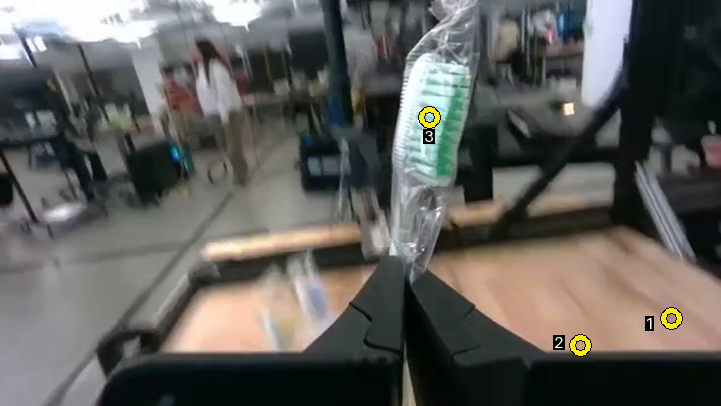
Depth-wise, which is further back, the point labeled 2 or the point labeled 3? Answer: The point labeled 2.
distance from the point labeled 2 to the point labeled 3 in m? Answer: Around 0.415 meters.
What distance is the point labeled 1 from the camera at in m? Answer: Around 0.421 meters.
